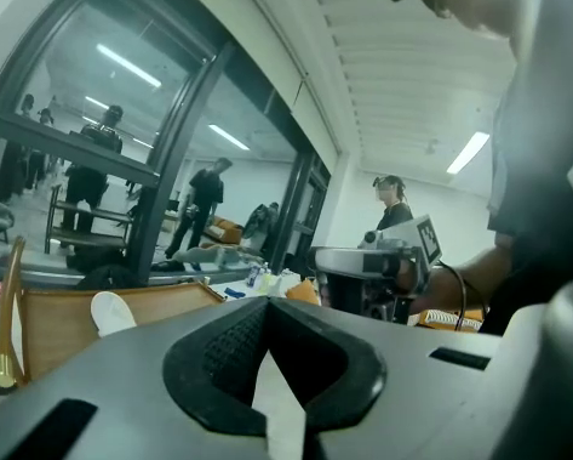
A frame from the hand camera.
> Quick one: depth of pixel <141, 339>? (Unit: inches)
~2.1 inches.
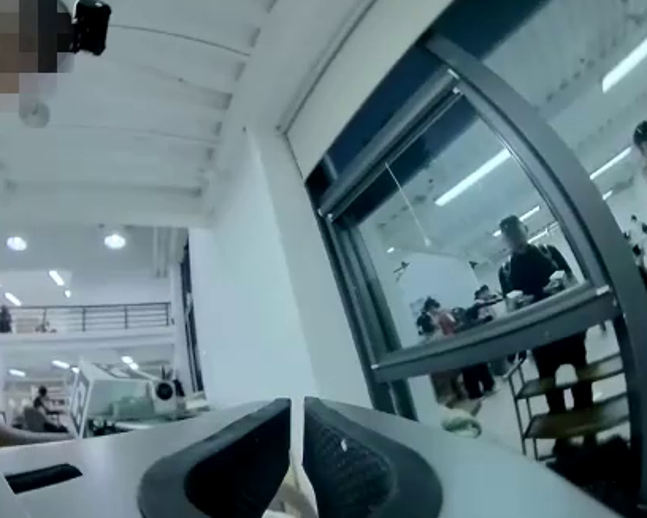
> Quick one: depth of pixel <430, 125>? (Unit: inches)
~31.6 inches.
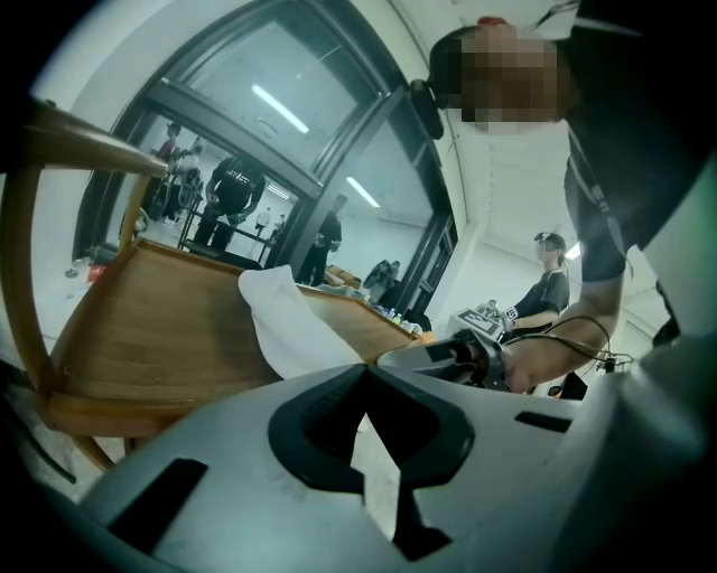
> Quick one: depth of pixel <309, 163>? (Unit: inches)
~29.9 inches.
